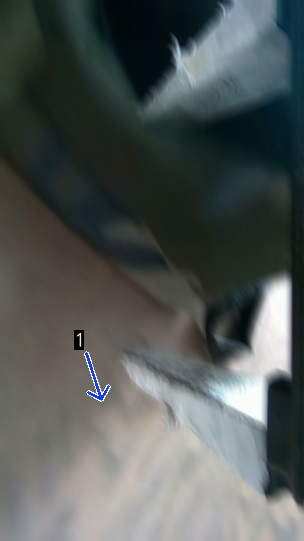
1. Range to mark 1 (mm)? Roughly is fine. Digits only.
166
